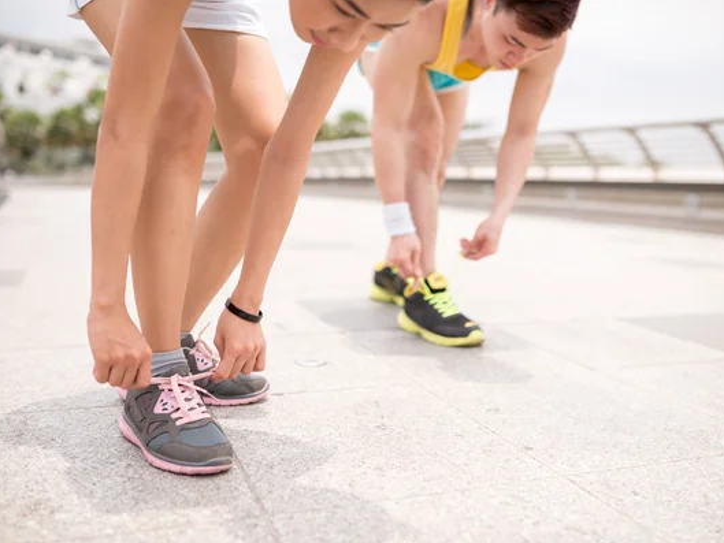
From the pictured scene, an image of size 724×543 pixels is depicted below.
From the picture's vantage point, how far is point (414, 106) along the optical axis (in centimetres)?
318

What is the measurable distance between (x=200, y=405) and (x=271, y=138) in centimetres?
63

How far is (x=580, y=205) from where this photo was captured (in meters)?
10.9

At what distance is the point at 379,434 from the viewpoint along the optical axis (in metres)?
1.82

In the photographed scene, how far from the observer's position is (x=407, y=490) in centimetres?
149

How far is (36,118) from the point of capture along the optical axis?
208 feet

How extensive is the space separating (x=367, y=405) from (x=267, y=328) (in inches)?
41.2

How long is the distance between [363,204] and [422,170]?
38.0 ft

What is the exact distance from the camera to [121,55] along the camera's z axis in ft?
4.37

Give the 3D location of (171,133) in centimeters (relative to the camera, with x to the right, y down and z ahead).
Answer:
(-41, -30, 165)

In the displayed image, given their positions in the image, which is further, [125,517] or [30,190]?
[30,190]

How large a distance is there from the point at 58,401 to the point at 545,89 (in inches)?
77.6

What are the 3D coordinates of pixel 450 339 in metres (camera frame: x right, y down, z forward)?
(0.33, 0.25, 2.77)

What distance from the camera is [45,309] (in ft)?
10.7

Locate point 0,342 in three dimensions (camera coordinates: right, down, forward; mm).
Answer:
(-1250, 246, 2637)

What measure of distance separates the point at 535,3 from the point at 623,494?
4.55 feet

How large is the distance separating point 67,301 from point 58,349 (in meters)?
0.95

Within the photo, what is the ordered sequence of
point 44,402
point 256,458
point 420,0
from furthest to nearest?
point 44,402
point 256,458
point 420,0

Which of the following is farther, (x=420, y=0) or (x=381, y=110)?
(x=381, y=110)

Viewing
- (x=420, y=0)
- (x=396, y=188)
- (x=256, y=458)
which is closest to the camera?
(x=420, y=0)

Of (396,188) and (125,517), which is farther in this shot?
(396,188)

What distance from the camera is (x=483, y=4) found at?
2.59 meters

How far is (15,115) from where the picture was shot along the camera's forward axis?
65.3 meters
